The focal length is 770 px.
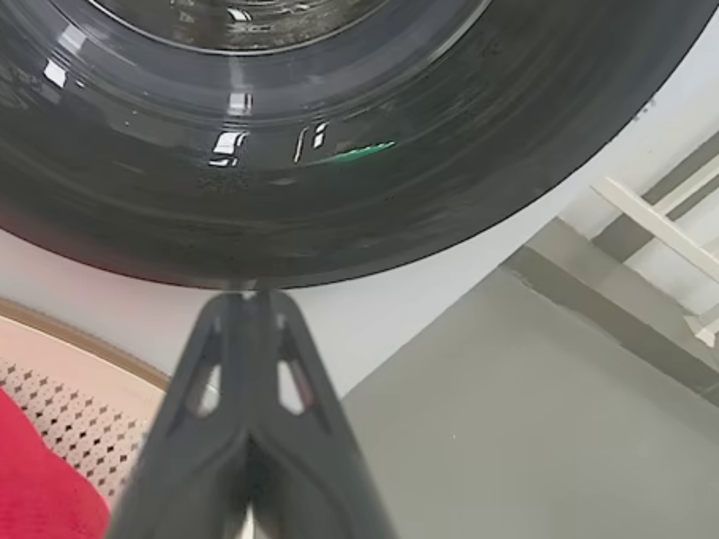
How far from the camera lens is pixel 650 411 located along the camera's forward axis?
1.702m

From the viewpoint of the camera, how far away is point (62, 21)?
43.4 centimetres

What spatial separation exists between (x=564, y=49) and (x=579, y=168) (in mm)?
72

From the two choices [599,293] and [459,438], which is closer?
[459,438]

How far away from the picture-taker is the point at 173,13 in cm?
45.7

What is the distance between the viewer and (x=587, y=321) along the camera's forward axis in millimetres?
1821

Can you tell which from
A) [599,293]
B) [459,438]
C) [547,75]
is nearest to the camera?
[547,75]

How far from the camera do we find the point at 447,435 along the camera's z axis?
1101 mm

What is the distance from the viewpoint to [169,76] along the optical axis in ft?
1.532

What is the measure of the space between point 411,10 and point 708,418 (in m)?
1.748

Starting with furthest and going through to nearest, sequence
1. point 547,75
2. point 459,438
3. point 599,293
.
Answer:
point 599,293
point 459,438
point 547,75

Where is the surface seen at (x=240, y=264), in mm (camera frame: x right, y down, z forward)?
(-74, -2, 482)

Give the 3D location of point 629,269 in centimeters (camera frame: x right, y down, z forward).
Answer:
(68.7, 0.2, 208.2)

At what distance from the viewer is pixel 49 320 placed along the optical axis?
1.766 feet

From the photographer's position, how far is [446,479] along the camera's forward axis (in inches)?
40.39

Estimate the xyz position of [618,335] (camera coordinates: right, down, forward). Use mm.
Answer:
(590, 155, 1867)

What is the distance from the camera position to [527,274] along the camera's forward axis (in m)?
1.716

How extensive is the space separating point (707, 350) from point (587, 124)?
174.2cm

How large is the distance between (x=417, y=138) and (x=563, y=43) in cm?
9.2

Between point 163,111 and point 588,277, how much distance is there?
1477 mm

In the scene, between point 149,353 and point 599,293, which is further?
point 599,293

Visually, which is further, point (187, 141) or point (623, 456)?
point (623, 456)

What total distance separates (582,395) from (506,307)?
0.696ft
